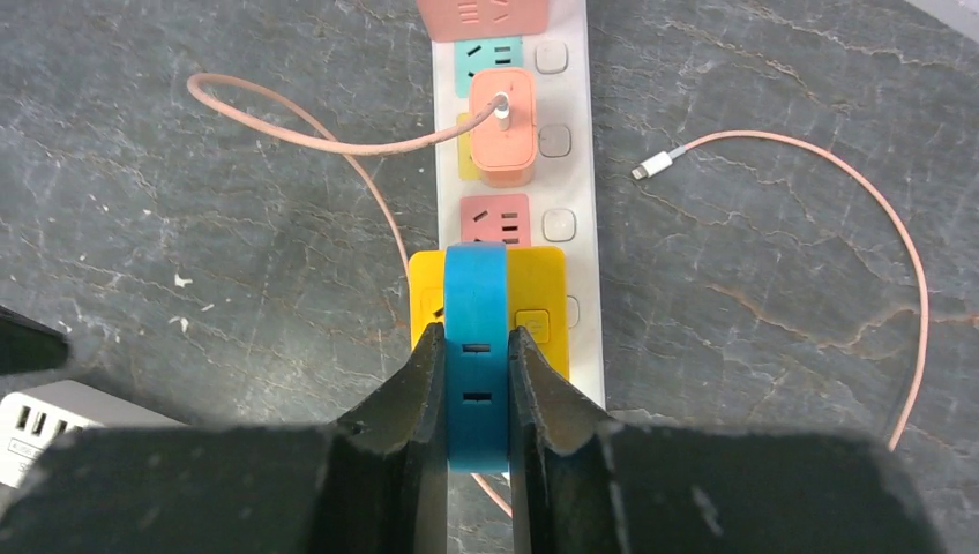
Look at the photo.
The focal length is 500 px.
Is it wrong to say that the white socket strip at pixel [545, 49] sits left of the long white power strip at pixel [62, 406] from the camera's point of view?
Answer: yes
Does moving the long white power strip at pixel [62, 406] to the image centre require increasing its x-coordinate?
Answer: yes
